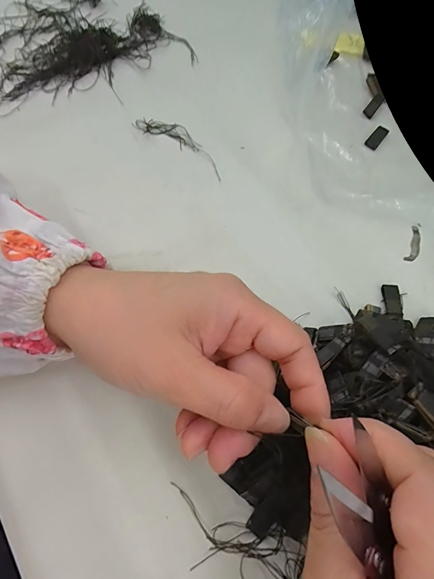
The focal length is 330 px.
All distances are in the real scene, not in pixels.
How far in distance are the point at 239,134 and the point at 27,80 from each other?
185mm

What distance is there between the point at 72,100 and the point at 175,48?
0.112m

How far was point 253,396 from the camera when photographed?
12.6 cm

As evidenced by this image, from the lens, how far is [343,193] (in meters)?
0.248

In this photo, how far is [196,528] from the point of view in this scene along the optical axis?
163mm

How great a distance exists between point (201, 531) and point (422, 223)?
0.241m

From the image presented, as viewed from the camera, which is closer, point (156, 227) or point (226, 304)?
point (226, 304)

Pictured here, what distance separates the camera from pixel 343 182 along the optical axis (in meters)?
0.252

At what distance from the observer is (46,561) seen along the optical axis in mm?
158

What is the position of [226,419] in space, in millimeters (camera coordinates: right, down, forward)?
(4, 49, 125)

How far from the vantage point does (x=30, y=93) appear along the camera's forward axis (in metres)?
0.268

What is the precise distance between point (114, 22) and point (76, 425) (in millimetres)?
342

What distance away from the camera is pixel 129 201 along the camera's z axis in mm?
239

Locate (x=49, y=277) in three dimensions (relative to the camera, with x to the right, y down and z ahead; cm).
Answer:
(-6.7, -0.5, 13.3)

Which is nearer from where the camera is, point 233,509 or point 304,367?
point 304,367

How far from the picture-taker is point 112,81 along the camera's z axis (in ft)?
0.924

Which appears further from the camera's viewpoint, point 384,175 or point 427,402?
point 384,175

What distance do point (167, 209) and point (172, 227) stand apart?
0.015 metres

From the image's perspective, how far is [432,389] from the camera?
163 millimetres

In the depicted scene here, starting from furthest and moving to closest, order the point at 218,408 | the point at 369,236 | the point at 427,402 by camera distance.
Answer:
the point at 369,236 → the point at 427,402 → the point at 218,408

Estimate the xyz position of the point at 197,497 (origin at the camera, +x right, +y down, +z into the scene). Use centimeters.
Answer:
(-1.0, 10.6, 16.8)

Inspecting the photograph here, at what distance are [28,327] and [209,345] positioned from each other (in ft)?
0.246

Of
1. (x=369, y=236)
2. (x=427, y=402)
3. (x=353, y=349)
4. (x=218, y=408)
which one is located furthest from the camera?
(x=369, y=236)
